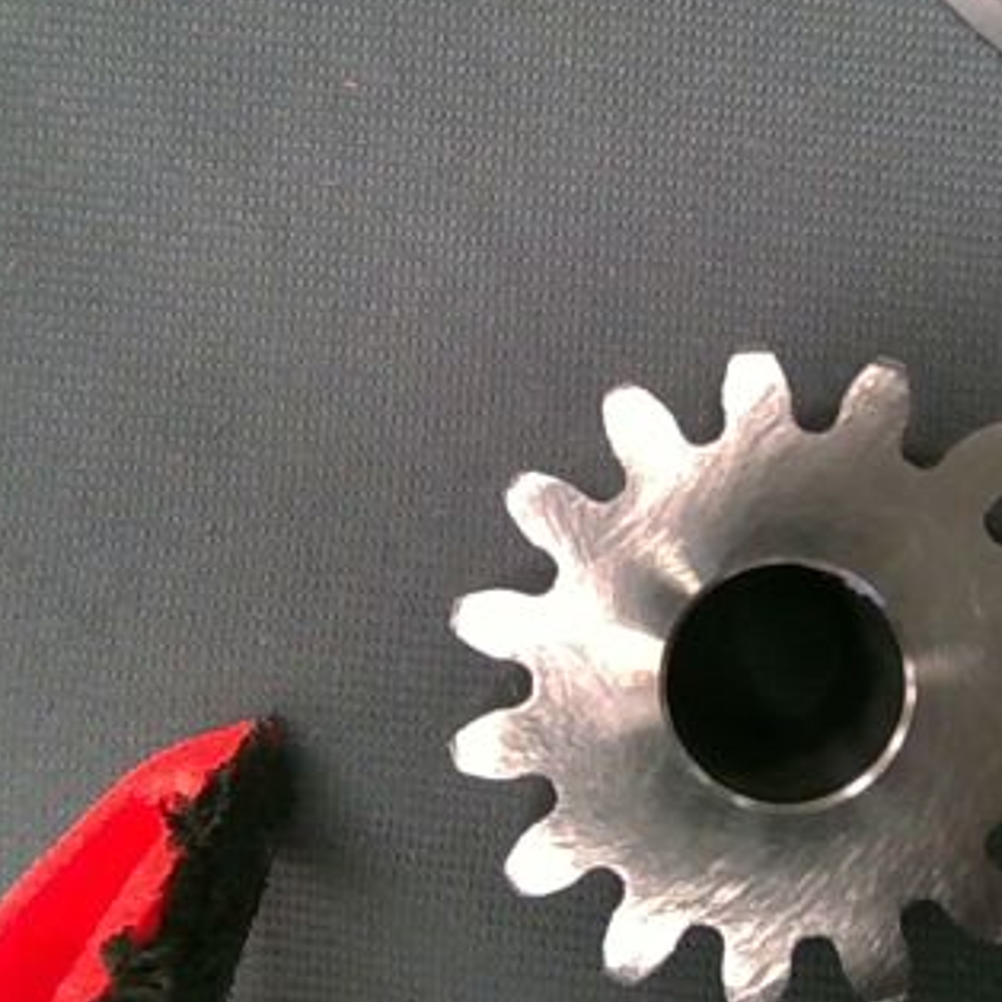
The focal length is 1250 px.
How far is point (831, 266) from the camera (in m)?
0.099
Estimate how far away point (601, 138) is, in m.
0.099
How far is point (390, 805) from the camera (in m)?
0.097
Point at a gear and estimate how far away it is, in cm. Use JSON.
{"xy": [786, 658], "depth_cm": 9.7}
